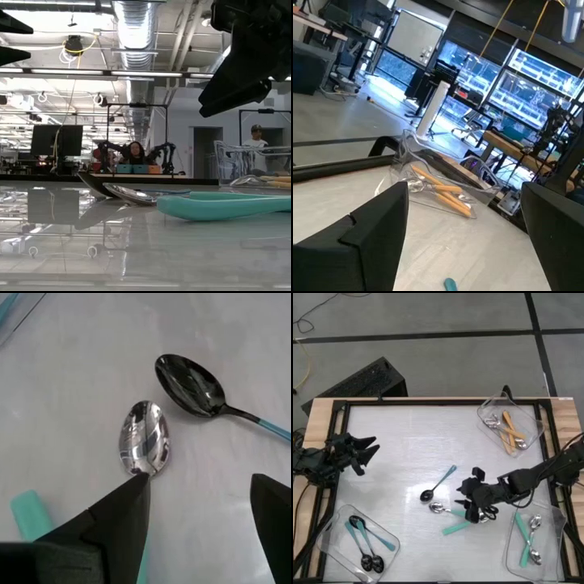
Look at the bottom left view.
the silver bowl at (144, 441) lateral displacement from the fingertips:
left: 1.2 inches
the black spoon at (277, 435) lateral displacement from the fingertips:
right: 2.8 inches
forward fingertip travel left to the silver bowl at (144, 441):
3.8 inches
